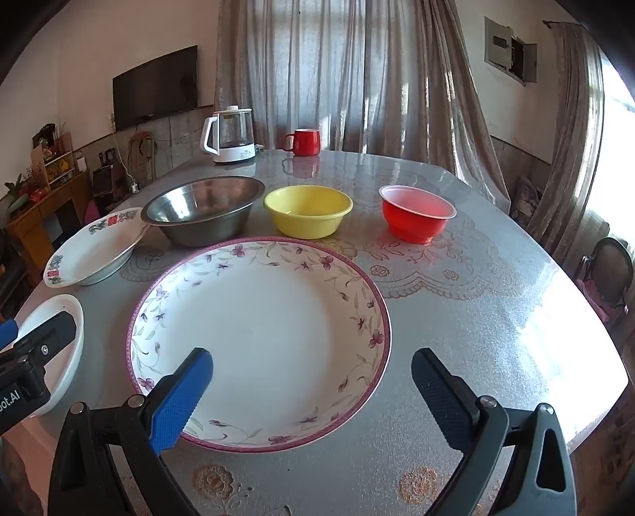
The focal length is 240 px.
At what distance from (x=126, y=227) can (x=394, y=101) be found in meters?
1.858

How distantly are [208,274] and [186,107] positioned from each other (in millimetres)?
2111

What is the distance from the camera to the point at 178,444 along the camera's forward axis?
0.115 m

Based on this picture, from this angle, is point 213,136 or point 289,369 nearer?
point 289,369

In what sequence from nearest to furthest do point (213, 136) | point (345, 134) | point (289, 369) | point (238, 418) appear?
point (238, 418) < point (289, 369) < point (213, 136) < point (345, 134)

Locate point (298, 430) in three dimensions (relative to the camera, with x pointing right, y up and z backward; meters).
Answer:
(-0.008, -0.089, -0.123)

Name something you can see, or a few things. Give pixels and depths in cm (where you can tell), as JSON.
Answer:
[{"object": "table", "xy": [476, 318], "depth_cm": 21.1}, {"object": "red mug", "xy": [304, 141], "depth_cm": 67.5}, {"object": "steel bowl", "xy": [204, 208], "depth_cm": 33.7}, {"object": "red bowl", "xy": [417, 212]}, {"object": "purple-rimmed floral plate", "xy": [258, 337], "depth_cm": 18.6}, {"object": "white kettle", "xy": [232, 135], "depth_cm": 59.5}]

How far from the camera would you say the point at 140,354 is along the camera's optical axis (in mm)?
143

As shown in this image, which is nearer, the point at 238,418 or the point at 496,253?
the point at 238,418

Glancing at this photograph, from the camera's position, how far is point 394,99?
1369mm

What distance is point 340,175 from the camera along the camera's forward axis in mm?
546

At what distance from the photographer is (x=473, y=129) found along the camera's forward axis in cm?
131.5

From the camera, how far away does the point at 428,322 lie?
0.208 m

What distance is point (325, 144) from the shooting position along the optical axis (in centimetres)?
168.0

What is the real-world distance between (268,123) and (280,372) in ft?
6.250

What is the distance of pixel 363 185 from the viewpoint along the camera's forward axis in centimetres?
49.8

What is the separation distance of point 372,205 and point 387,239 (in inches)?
4.67

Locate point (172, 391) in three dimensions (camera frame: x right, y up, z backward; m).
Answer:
(-0.049, -0.040, -0.069)
